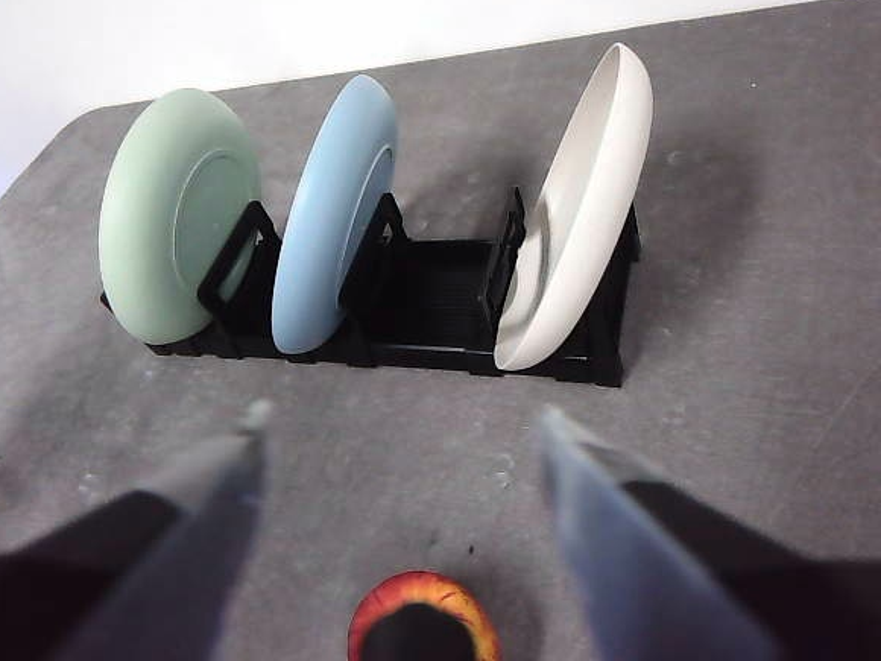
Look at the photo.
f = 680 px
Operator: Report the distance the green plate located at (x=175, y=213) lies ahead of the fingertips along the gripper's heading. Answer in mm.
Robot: 361
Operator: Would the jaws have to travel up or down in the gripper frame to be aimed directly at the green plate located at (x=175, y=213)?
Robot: down
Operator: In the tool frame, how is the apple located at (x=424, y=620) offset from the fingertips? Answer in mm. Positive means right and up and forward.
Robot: (9, -188, 131)
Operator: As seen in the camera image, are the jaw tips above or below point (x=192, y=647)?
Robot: Above
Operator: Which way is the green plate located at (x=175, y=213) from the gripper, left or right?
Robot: left
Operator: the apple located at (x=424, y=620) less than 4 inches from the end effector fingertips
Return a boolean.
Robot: False
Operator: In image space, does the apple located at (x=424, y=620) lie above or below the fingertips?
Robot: Below
